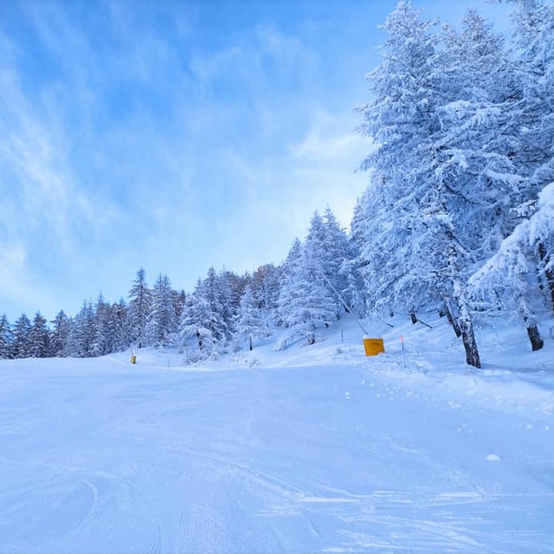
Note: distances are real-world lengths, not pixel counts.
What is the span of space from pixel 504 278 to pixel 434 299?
453 cm

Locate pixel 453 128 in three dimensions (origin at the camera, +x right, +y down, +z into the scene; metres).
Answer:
(5.62, -4.73, 10.62)

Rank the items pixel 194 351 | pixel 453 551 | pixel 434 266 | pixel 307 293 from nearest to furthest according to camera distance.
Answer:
pixel 453 551 < pixel 434 266 < pixel 307 293 < pixel 194 351

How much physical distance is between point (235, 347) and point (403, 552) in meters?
38.5

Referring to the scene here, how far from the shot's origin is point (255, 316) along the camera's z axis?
41312 mm

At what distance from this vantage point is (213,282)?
44.9 meters

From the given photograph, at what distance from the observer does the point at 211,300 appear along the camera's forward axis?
143 feet

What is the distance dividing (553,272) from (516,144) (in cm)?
514

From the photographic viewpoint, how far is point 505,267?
8.12 m

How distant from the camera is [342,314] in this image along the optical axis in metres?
40.4

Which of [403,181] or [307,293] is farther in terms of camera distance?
[307,293]

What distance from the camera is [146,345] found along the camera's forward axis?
48.1m

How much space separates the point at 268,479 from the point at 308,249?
29538 millimetres

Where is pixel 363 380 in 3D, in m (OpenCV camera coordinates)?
(2.67, 3.21, 10.33)

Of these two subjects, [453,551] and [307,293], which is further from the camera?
[307,293]

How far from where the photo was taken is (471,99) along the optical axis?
11406 millimetres

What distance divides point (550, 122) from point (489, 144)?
2.56m

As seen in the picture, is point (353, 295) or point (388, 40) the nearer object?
point (388, 40)

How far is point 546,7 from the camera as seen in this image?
11250 millimetres

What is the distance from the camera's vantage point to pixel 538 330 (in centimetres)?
1416

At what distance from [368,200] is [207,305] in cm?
3067

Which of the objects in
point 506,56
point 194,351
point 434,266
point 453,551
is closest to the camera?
point 453,551

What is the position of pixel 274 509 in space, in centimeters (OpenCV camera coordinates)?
(-2, 241, 346)
